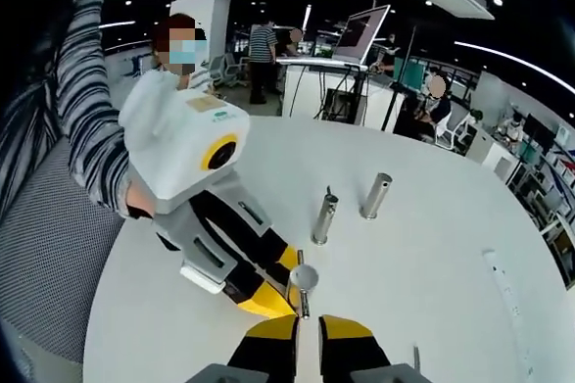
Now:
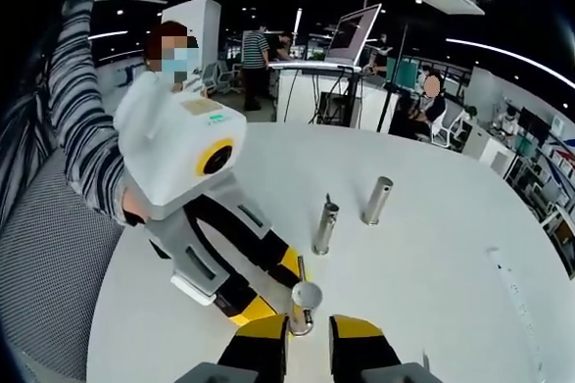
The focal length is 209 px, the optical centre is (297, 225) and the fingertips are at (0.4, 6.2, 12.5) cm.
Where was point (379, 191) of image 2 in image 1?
[378, 186]
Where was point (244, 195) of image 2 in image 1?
[245, 192]
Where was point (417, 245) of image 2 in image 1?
[414, 241]
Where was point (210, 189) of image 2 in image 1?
[213, 185]
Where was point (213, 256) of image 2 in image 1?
[220, 245]
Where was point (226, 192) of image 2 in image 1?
[228, 188]
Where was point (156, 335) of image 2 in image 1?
[160, 324]
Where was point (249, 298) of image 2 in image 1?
[256, 283]
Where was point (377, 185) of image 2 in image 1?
[376, 181]
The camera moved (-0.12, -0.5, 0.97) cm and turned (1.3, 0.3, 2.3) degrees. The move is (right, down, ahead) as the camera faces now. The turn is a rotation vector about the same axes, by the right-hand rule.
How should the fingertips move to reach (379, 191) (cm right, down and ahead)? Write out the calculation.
In image 1: (378, 186)
Lens distortion: small
Corrected for the turn = (378, 186) rotated by (-1.3, -0.3, -2.3) degrees = (375, 188)
Disparity in x = 375 - 379 = -4 px, too small to triangulate
Depth by eye ≈ 23.2 cm
Right of the camera ≈ 9.7 cm
Down from the camera ≈ -4.1 cm
Offset = (right, down, depth) - fingertips = (9.7, -4.1, 23.2) - (0.4, 6.2, 12.5) = (9.3, -10.3, 10.7) cm
Would the fingertips close on that exact spot? no
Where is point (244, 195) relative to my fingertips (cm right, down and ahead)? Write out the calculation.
In image 1: (245, 192)
Lens distortion: small
Corrected for the turn = (245, 192) rotated by (-1.3, -0.3, -2.3) degrees = (243, 199)
Disparity in y = 199 - 195 = 4 px, too small to triangulate
Depth by eye ≈ 17.3 cm
Right of the camera ≈ -4.5 cm
Down from the camera ≈ -2.6 cm
Offset = (right, down, depth) - fingertips = (-4.5, -2.6, 17.3) - (0.4, 6.2, 12.5) = (-4.9, -8.8, 4.8) cm
Would the fingertips close on that exact spot? no
